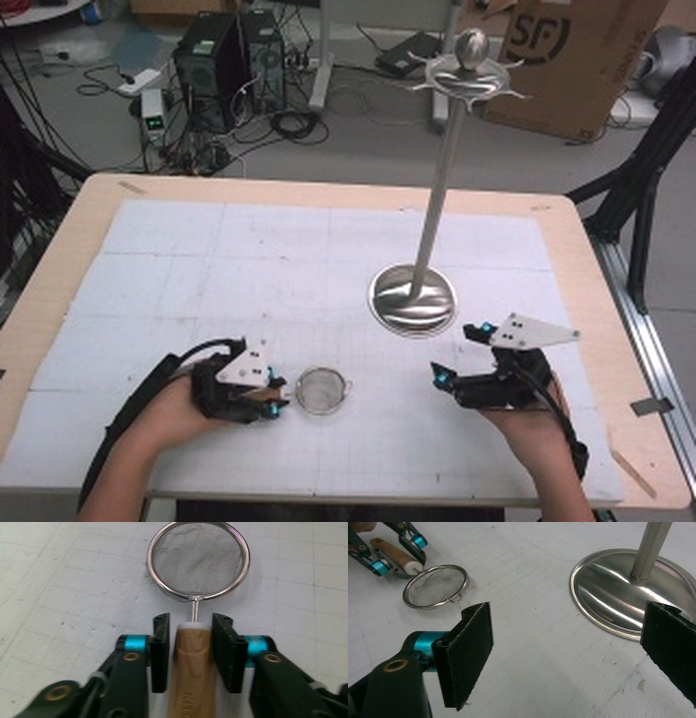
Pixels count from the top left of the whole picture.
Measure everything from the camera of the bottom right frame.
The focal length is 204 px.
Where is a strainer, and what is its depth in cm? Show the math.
Location: (436, 585)
Edge pixels: (403, 593), (469, 579)
Size in the image = √((469 - 403)² + (593 - 579)²) = 67 px
True size ≈ 7.3 cm
Distance = focal length · true size / size in the image = 204 · 7.3 / 67 = 22.2 cm
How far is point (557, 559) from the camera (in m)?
0.272
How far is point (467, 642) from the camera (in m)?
0.077
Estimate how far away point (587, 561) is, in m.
0.262
